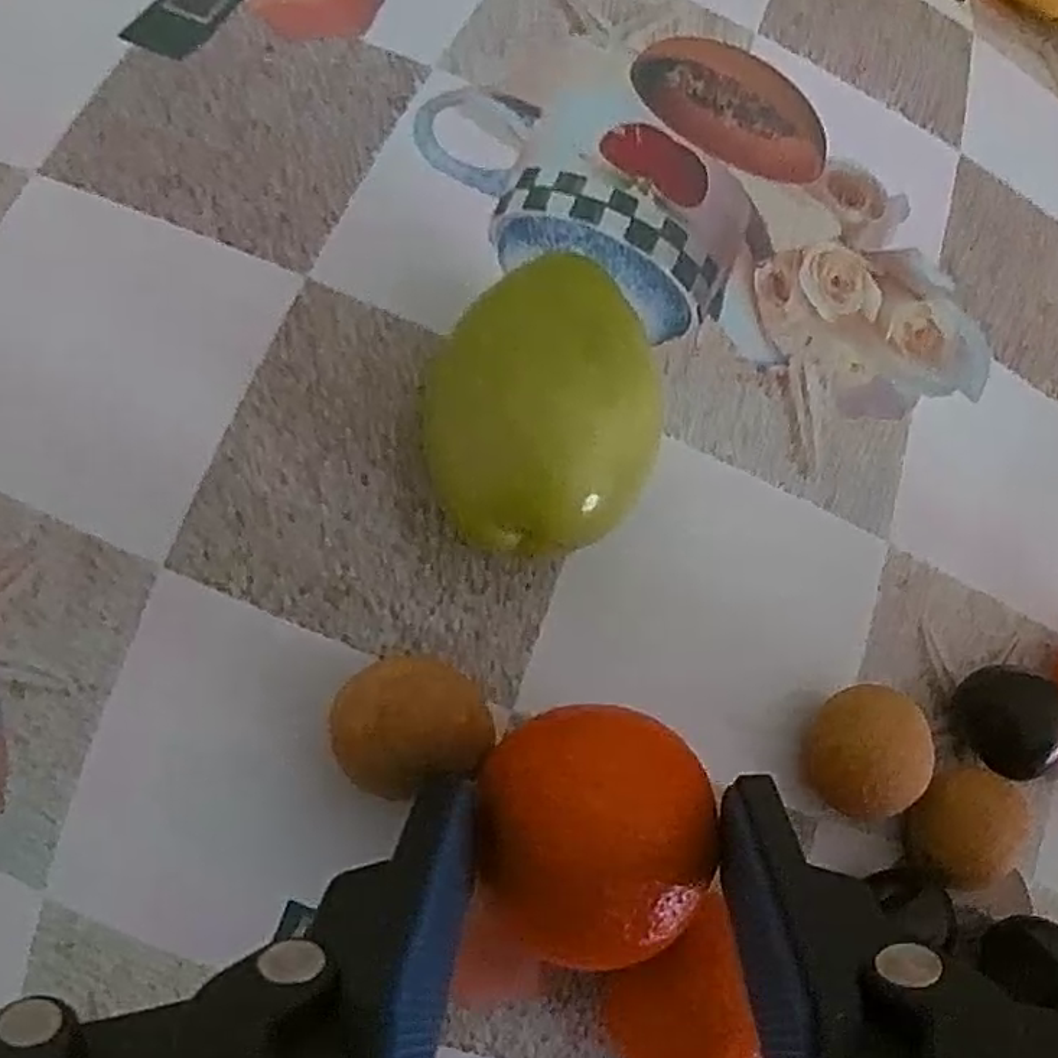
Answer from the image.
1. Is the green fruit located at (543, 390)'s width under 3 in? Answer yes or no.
yes
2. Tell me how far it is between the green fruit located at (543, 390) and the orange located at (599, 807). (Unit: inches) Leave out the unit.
2.4
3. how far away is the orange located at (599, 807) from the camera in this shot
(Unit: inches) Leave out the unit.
4.6
